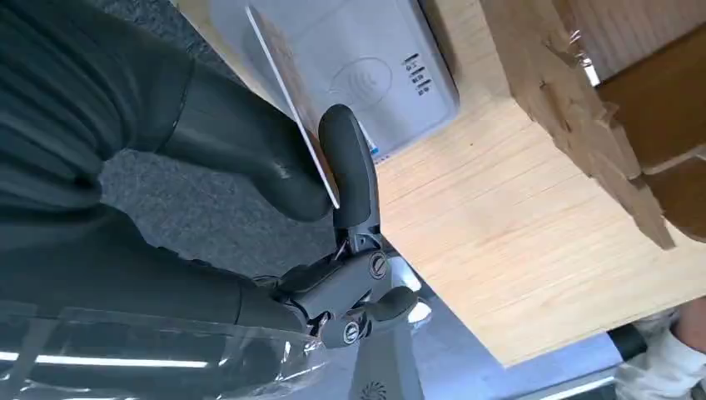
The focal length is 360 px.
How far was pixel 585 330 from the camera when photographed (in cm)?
48.5

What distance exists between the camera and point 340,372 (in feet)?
6.886

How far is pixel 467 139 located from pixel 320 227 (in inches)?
43.06

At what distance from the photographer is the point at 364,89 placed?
188 mm

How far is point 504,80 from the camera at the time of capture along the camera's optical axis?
0.227 meters

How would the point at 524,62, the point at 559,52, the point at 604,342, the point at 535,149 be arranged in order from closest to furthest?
1. the point at 559,52
2. the point at 524,62
3. the point at 535,149
4. the point at 604,342

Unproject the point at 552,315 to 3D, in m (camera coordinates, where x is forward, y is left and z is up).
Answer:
(0.445, -0.247, -0.140)

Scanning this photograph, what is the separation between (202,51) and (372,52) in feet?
2.833

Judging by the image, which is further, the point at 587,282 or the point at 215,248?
the point at 215,248

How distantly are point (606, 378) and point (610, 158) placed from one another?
129.09 inches

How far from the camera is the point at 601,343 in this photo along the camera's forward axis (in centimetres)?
221.5

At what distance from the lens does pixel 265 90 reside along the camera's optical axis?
0.201 metres

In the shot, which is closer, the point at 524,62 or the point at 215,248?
the point at 524,62

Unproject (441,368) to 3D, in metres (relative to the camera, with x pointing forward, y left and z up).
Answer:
(2.282, -0.559, -1.056)

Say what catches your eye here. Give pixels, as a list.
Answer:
- thin white card (293,93)

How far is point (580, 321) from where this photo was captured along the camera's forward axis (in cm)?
46.3

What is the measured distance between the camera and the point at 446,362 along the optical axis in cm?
222.6

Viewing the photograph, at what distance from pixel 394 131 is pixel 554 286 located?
12.16 inches
